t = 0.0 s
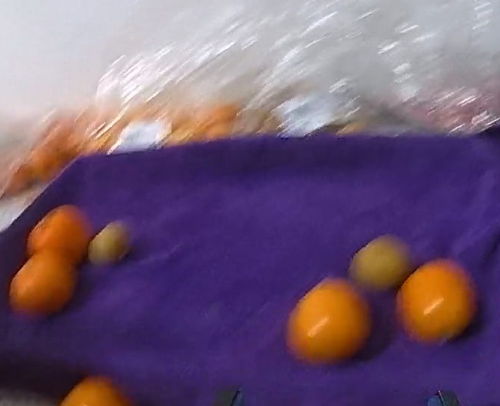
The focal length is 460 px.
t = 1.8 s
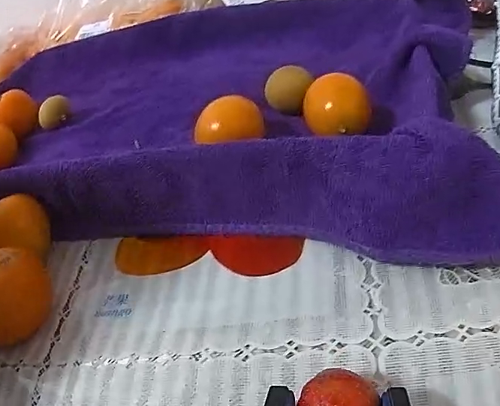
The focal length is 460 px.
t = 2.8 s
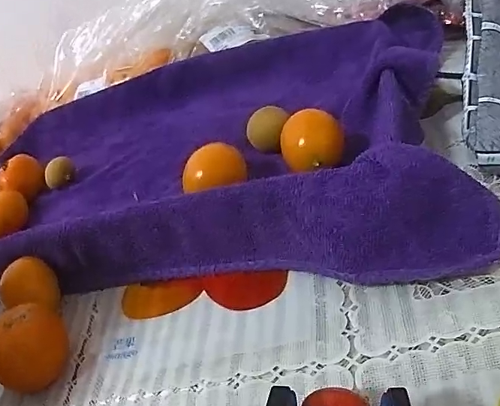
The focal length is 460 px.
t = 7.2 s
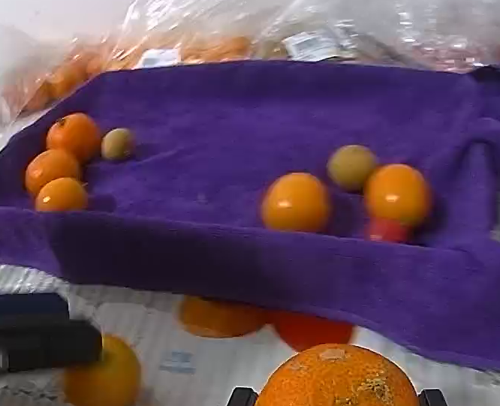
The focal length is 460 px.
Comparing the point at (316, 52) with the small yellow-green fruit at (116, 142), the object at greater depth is the point at (316, 52).
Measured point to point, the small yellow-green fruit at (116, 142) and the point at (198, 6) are twenty-two centimetres apart.
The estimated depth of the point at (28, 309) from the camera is eighteen centimetres.
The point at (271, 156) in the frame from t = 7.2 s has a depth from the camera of thirty centimetres.
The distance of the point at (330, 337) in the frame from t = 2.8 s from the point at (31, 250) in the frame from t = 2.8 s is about sixteen centimetres.
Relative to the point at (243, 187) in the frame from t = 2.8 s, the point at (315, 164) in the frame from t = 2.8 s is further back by four centimetres.
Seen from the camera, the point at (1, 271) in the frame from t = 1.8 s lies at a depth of sixteen centimetres.
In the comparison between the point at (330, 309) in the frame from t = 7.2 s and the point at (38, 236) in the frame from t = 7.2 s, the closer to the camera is the point at (330, 309) in the frame from t = 7.2 s.
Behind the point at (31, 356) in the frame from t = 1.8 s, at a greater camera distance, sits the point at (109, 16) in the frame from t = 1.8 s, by twenty-six centimetres.
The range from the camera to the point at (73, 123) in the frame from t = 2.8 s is forty centimetres.
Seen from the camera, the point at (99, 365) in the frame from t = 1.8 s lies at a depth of fifteen centimetres.
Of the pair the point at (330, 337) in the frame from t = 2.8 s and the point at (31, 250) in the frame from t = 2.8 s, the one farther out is the point at (31, 250) in the frame from t = 2.8 s.
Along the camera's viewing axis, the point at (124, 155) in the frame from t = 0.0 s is thirty-seven centimetres out.
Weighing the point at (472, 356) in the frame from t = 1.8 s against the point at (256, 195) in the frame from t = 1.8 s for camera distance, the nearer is the point at (472, 356) in the frame from t = 1.8 s.
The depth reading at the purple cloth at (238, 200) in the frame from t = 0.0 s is thirty-three centimetres.
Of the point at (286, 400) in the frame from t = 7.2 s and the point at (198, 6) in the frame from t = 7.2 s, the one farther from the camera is the point at (198, 6) in the frame from t = 7.2 s.
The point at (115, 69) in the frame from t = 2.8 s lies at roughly forty-four centimetres from the camera.
